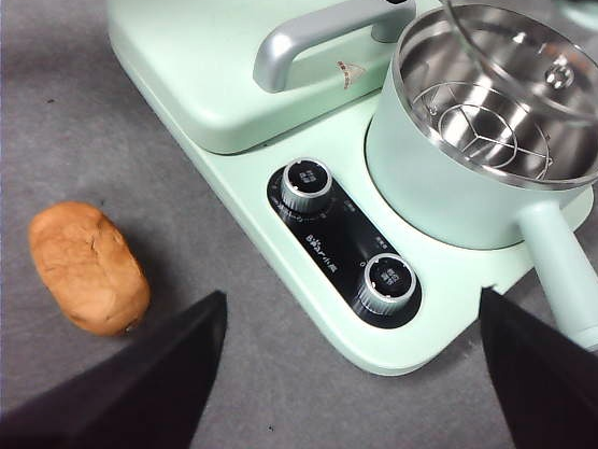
- length the potato please
(Unit: centimetres)
= 9.3
- How far is the steamer located at (451, 184) away from the potato located at (87, 265) (centimetres)?
= 22.2
